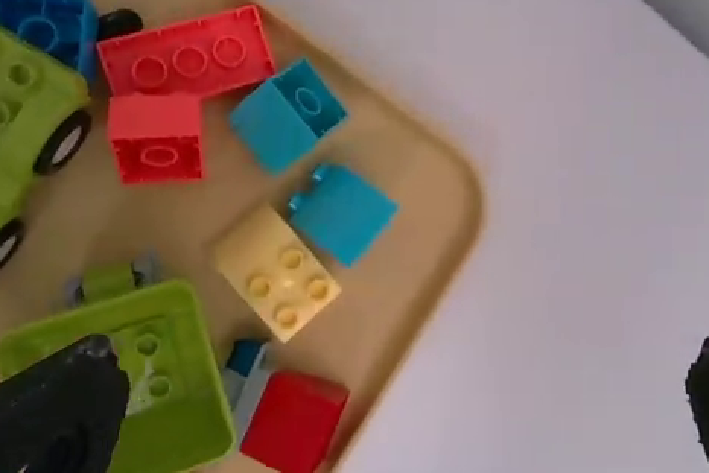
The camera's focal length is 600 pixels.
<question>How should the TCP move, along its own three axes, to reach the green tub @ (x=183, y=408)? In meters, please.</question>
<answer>0.079m to the left, 0.103m down, 0.082m forward</answer>
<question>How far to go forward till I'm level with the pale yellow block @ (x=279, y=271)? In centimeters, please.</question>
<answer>approximately 12.4cm</answer>
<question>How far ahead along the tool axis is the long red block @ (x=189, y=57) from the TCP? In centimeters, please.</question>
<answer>approximately 16.3cm</answer>
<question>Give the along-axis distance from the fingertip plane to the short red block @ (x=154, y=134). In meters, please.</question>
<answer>approximately 0.124m</answer>
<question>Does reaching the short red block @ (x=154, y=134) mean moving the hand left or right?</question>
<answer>left</answer>
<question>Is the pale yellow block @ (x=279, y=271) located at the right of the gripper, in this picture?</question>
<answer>no</answer>
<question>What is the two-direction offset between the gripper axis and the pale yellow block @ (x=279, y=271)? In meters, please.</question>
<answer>0.049m to the left, 0.074m down</answer>
